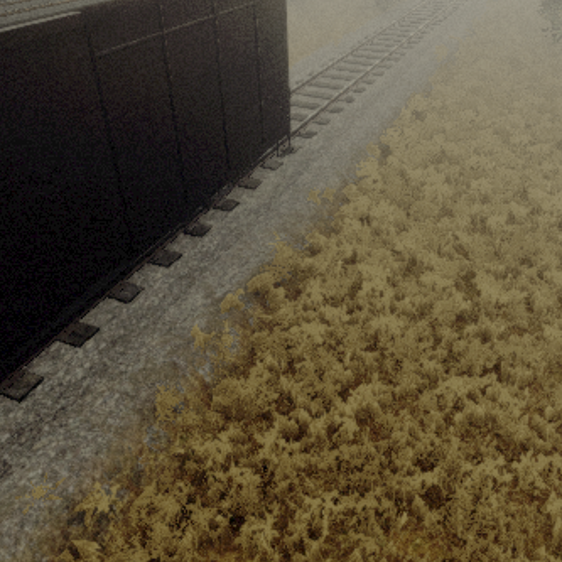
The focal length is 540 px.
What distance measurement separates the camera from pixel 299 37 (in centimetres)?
2449

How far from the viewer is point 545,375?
8462 mm

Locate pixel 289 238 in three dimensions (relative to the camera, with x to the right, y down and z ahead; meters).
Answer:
(0.21, -0.92, 11.08)

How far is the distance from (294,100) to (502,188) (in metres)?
7.39

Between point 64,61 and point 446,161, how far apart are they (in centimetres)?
1033

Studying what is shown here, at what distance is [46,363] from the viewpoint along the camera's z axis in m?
8.62

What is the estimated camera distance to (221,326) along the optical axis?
30.5 feet

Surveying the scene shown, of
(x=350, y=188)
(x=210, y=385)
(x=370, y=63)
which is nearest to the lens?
(x=210, y=385)

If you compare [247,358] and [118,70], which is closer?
[118,70]

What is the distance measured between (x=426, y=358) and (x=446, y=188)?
5224 millimetres

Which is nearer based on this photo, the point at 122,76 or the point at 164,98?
the point at 122,76

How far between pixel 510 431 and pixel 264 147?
23.0ft

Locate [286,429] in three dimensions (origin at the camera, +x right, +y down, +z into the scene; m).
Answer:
(0.13, 2.00, 8.14)

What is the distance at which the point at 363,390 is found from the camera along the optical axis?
8.21m

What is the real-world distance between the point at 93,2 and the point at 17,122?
5.71ft

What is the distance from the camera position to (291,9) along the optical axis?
29.0 m

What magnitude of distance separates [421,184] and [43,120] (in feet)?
31.1

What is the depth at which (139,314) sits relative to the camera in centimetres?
935

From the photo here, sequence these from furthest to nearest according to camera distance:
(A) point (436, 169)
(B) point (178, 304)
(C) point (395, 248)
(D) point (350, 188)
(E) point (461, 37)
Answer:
1. (E) point (461, 37)
2. (A) point (436, 169)
3. (D) point (350, 188)
4. (C) point (395, 248)
5. (B) point (178, 304)

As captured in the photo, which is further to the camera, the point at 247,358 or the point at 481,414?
the point at 247,358

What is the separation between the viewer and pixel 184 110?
8485mm

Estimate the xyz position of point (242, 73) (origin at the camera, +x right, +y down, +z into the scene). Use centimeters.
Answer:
(-72, -386, 963)

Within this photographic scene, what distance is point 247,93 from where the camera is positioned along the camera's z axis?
32.8ft
